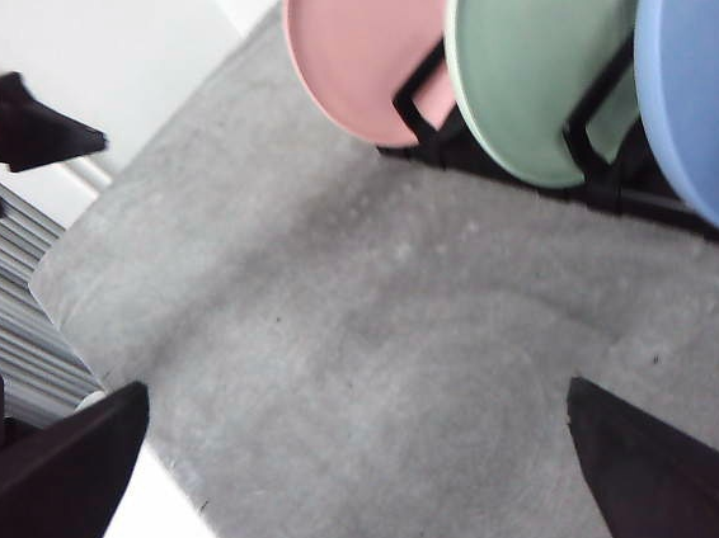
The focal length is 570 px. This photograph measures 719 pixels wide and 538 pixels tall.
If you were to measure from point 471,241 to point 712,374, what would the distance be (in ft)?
0.61

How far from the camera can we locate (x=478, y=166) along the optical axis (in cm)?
47.3

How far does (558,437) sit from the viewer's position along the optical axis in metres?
0.33

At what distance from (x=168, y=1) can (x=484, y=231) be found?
4.379ft

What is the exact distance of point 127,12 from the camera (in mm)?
1400

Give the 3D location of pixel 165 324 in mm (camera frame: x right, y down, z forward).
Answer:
(-199, 57, 590)

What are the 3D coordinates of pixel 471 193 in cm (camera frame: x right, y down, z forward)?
(9.4, -6.3, 47.6)

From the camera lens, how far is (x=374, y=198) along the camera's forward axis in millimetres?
536

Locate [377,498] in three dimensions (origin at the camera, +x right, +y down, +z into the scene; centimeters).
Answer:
(1.2, 14.5, 36.4)

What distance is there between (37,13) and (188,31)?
358 mm

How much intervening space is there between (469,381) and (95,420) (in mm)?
302

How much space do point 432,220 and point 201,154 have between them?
405 mm

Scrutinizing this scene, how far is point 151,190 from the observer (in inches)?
30.34

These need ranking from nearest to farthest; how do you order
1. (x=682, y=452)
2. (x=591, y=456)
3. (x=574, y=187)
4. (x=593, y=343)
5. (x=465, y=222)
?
(x=682, y=452), (x=591, y=456), (x=593, y=343), (x=574, y=187), (x=465, y=222)

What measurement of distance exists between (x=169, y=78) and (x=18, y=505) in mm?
1589

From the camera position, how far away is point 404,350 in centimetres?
41.7

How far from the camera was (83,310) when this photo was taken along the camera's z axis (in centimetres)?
68.6

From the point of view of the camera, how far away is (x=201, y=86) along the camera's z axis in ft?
2.89

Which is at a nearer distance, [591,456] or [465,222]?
[591,456]

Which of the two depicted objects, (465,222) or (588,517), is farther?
(465,222)

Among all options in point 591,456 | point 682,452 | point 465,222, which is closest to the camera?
point 682,452

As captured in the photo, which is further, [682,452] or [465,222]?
[465,222]

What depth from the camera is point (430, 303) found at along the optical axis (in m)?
0.43
